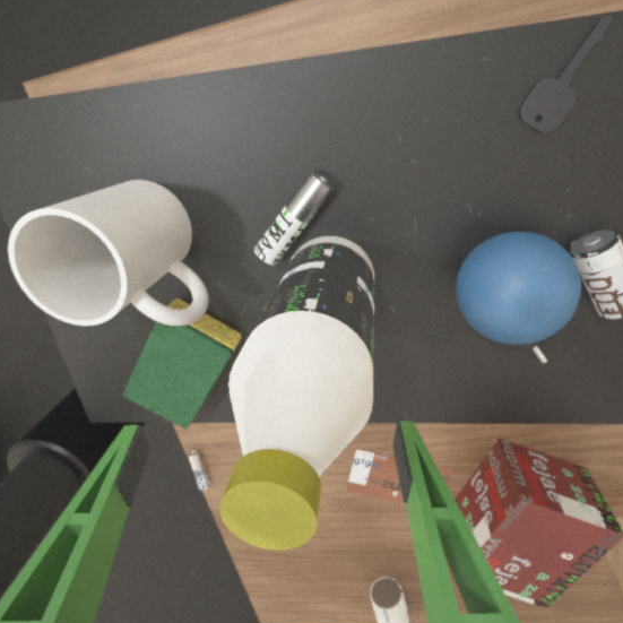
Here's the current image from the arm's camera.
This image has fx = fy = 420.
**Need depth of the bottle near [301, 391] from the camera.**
It's 15.2 centimetres away.

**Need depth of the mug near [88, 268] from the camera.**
It's 28.0 centimetres away.

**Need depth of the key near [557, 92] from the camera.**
It's 23.3 centimetres away.

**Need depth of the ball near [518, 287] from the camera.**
It's 22.3 centimetres away.

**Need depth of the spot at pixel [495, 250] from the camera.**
It's 23.5 centimetres away.

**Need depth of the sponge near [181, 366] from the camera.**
It's 31.9 centimetres away.

